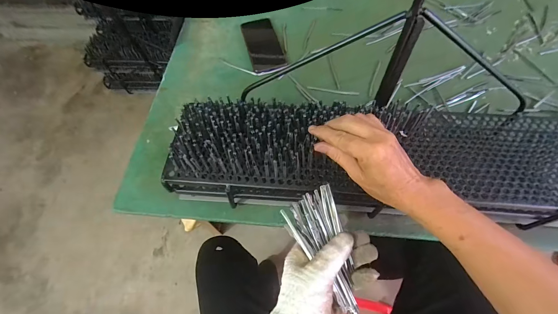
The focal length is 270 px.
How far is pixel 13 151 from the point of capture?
128.0 centimetres

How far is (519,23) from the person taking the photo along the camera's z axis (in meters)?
0.615

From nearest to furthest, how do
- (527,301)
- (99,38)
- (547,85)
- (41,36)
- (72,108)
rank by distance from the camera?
(527,301) < (547,85) < (99,38) < (72,108) < (41,36)

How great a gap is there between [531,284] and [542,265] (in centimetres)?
2.1

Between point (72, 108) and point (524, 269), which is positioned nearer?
point (524, 269)

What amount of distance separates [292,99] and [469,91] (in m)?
0.352

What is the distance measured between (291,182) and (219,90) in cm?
29.9

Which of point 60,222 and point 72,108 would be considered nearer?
point 60,222

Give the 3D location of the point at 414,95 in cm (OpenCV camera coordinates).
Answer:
(26.9, -12.3, 53.2)

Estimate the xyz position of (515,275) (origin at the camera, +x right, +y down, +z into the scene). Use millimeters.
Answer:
(218, 109, 246)

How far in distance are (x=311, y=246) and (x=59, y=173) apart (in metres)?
1.332

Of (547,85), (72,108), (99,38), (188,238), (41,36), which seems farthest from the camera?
(41,36)

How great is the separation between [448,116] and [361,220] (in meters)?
0.203

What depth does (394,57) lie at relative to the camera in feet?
1.100

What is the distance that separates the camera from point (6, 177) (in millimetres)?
1205

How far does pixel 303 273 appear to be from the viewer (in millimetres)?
279

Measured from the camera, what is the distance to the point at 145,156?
1.627 ft

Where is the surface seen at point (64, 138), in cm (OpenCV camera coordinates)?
(-103.1, -8.7, 128.4)

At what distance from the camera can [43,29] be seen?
157.7 centimetres

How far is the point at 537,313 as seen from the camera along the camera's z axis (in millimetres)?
237

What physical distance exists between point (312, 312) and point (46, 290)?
45.45 inches

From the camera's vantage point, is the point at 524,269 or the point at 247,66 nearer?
the point at 524,269

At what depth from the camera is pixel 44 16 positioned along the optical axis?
156.0 centimetres
